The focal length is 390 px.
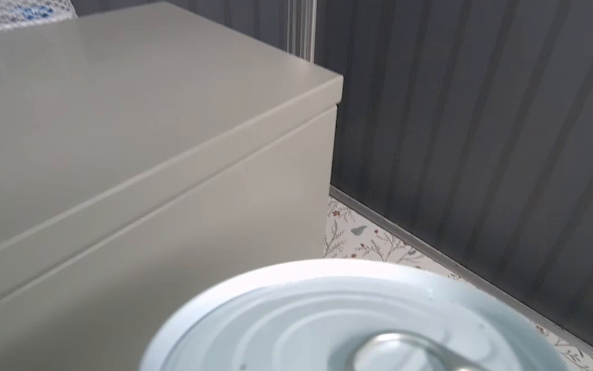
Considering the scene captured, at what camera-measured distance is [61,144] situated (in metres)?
0.20

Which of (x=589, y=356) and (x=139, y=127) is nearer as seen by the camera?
(x=139, y=127)

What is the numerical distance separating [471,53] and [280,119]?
0.39 metres

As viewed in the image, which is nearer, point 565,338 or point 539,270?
point 565,338

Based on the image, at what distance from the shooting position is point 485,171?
1.836 feet

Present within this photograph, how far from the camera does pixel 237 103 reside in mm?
240

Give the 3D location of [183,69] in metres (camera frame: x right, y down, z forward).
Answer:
(-0.075, -0.074, 0.275)

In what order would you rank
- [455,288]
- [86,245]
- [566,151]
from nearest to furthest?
1. [455,288]
2. [86,245]
3. [566,151]

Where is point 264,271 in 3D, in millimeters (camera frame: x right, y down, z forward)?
(-7, 19, 95)

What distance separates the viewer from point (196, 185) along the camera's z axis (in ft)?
0.70

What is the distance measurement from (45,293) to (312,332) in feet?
0.47

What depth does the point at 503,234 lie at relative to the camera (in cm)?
57.9

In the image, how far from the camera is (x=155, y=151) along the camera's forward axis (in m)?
0.20

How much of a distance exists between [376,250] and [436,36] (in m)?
0.32

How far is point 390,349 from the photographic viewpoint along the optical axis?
72mm

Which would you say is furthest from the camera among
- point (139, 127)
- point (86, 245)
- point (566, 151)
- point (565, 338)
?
point (565, 338)

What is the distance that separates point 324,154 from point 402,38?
13.93 inches

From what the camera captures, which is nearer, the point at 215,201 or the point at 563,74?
the point at 215,201

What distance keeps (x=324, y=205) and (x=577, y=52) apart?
351 mm

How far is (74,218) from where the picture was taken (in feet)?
0.56

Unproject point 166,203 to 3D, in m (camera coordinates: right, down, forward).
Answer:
(-0.064, 0.009, 0.204)

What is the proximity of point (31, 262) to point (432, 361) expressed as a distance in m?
0.16

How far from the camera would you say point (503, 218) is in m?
0.57
